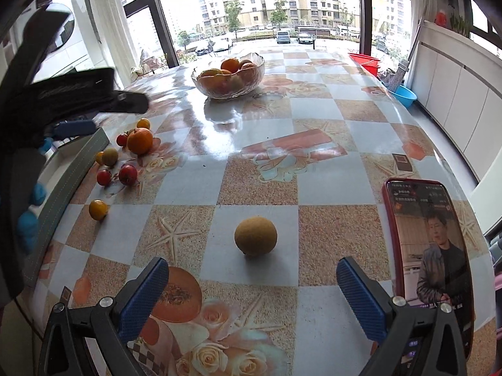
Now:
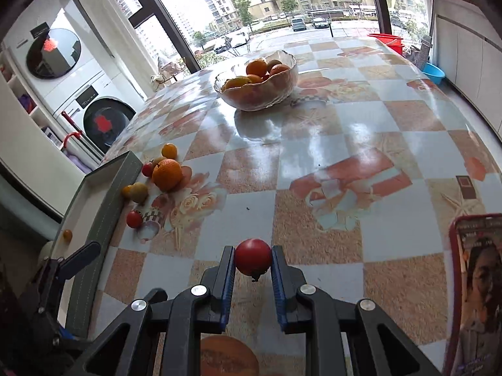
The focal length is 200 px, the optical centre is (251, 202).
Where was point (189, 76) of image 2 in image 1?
[168, 70]
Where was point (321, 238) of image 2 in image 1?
[262, 186]
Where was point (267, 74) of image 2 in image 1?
[238, 71]
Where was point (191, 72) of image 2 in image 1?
[170, 67]
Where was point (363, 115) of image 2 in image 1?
[313, 107]
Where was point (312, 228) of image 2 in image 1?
[255, 179]
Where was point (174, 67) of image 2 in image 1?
[155, 62]
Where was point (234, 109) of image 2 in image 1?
[205, 97]
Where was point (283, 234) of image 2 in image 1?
[231, 183]
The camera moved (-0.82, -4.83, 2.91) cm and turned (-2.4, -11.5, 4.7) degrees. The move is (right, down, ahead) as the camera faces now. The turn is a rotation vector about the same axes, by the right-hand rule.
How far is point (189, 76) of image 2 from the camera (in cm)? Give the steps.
Same point in image 1: (168, 70)
Lens distortion: too large to triangulate
Estimated depth ≈ 54.2 cm
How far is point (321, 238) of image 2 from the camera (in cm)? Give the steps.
Same point in image 1: (262, 186)
Lens distortion: small
Without the rotation = (262, 186) rotated by (2.4, 11.5, -4.7) degrees = (302, 174)
Shift in y = 174 - 238 = -64 px
Pixels from centre = 174 - 202 = -28 px
Depth = (focal length * move down - pixels from centre * move ahead) / shift = (200 * (-4.83) - (-28) * 2.91) / (-64) = (-966 - (-81.48)) / (-64) = -884.52 / (-64) = 13.8 cm
